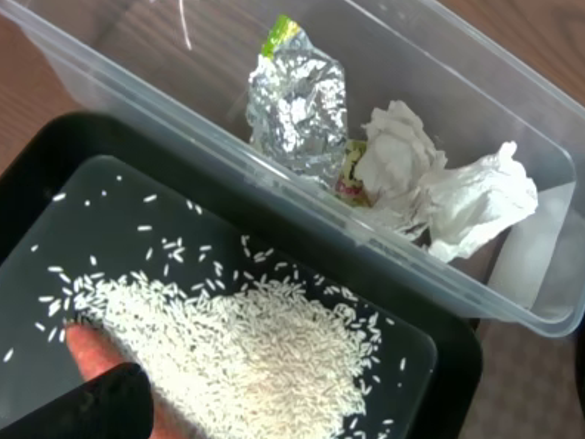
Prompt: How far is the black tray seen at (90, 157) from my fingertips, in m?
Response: About 0.243 meters from the black tray seen at (90, 157).

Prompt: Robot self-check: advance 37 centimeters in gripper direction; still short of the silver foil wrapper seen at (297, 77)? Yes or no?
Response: No.

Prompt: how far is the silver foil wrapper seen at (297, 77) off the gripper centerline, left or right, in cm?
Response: Looks like 4.0 centimeters to the left.

